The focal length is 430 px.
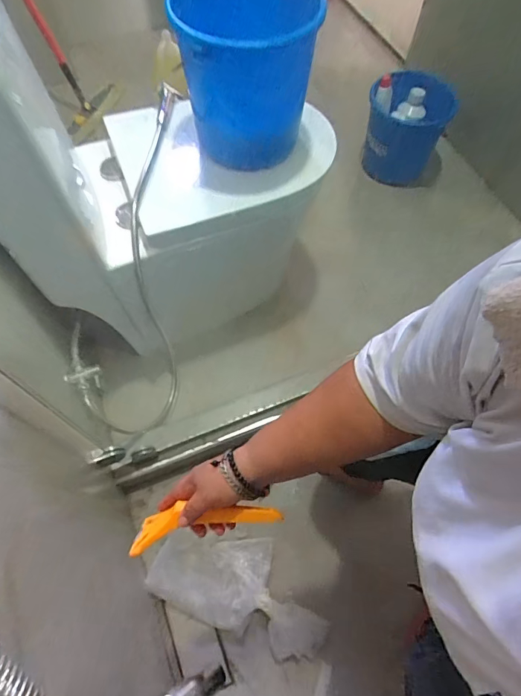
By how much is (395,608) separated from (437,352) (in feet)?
2.76

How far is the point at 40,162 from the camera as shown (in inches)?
24.25

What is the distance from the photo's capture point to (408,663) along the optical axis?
875mm

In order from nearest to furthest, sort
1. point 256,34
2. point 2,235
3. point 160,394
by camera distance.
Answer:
point 256,34 < point 2,235 < point 160,394

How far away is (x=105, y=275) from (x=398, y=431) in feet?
2.11

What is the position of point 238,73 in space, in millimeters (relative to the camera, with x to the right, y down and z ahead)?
(-39, -489, 765)

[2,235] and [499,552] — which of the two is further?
[2,235]

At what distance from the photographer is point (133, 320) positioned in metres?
1.00

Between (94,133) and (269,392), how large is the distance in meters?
1.26

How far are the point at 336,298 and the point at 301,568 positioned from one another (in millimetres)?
696

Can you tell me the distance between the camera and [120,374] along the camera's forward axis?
1.14 meters

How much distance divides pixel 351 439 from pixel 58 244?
1.988 ft

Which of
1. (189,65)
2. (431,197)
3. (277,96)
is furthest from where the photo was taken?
(431,197)

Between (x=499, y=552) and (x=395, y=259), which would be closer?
(x=499, y=552)

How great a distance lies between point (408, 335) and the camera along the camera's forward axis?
0.37 meters

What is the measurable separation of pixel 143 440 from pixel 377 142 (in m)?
1.05

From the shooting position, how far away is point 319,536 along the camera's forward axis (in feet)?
3.16

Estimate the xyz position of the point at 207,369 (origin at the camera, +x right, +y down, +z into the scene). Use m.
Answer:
(-0.153, 0.063, 1.234)

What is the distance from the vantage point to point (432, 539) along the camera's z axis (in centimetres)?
29.7

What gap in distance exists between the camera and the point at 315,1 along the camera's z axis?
1.869ft

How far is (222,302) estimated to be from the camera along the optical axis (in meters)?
1.13

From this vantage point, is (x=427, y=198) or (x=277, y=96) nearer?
(x=277, y=96)

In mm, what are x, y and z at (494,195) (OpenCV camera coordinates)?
(712, -463, 1306)
